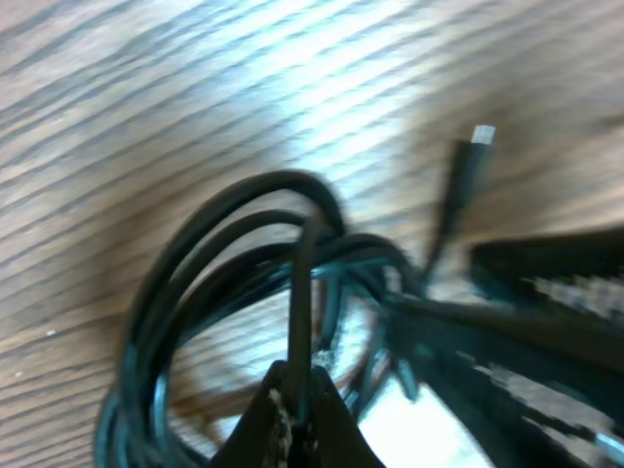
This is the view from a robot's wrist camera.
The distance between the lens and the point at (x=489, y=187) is 16.7 cm.
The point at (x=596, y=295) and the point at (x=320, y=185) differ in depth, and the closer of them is the point at (x=596, y=295).
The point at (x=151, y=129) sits 14.1 cm from the camera.
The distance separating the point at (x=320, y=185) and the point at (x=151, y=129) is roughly 6.1 cm.
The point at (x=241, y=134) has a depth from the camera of 14.7 cm.
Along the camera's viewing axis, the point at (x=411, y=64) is 15.2 cm out.
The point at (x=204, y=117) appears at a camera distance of 14.3 cm.
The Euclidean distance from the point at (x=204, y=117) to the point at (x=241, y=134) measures 1.3 cm.
